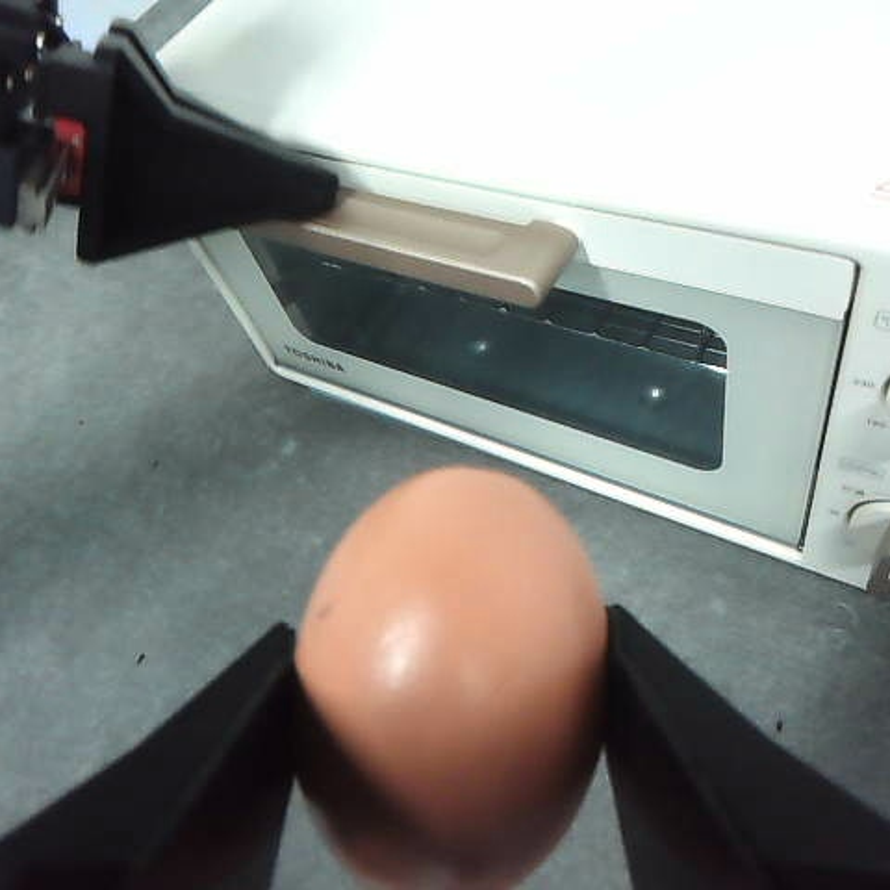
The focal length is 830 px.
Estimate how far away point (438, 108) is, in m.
0.283
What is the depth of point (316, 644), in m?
0.102
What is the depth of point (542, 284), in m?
0.248
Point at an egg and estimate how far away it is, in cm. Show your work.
Location: (453, 635)
Edges: (296, 671), (600, 684)
Size in pixels = √((600 − 296)² + (684 − 671)²) = 304 px
Actual size ≈ 3.7 cm
Distance = focal length × actual size / size in pixels = 830 × 3.7 / 304 = 10.1 cm
